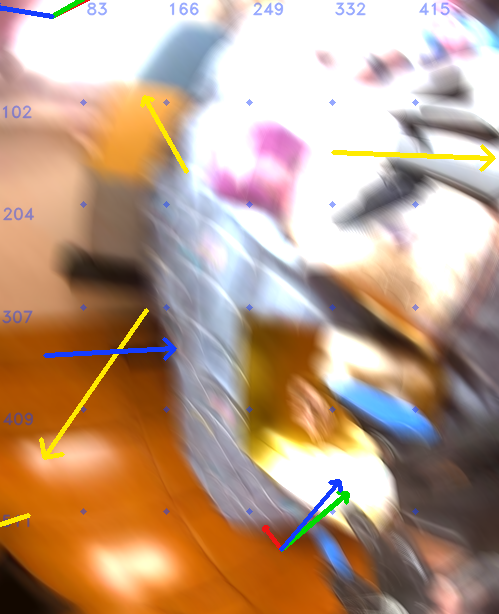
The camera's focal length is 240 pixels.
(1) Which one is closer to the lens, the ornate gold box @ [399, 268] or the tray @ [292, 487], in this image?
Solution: The ornate gold box
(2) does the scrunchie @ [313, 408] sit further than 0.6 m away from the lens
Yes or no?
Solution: No
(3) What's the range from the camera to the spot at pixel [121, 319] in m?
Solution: 1.257 m
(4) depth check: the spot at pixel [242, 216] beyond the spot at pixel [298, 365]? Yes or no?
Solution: Yes
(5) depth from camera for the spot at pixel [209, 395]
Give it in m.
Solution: 0.539 m
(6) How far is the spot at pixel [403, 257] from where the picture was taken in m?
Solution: 0.127 m
